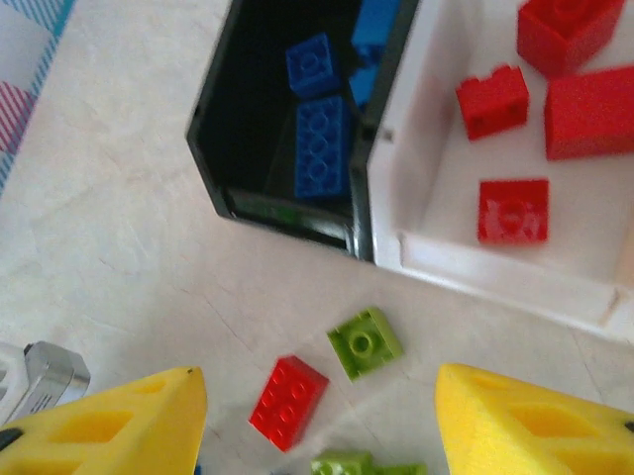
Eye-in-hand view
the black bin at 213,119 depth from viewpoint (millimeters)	235
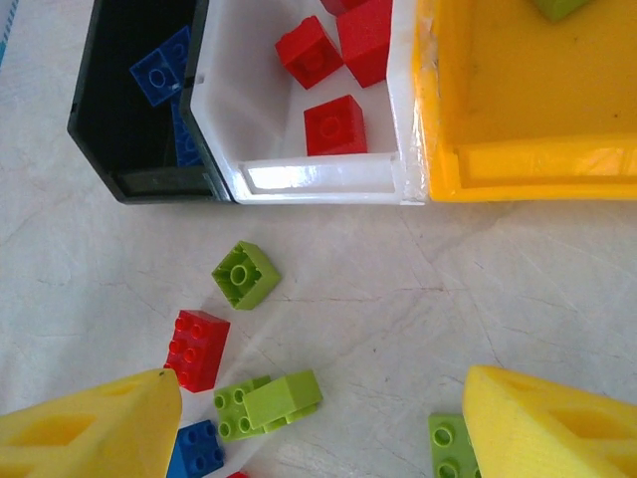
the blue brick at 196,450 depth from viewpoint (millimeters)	245
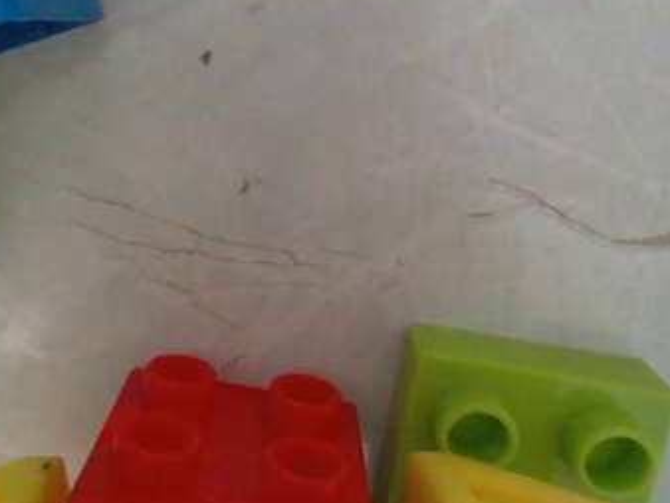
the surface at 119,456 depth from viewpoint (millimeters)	79
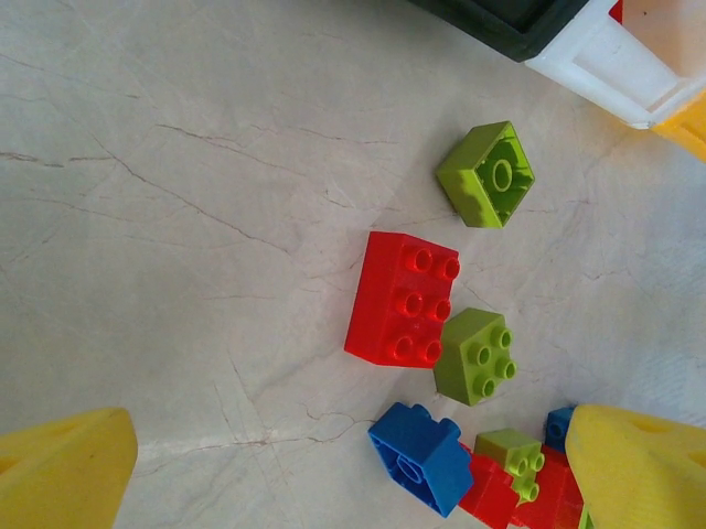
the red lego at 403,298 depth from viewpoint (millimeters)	153
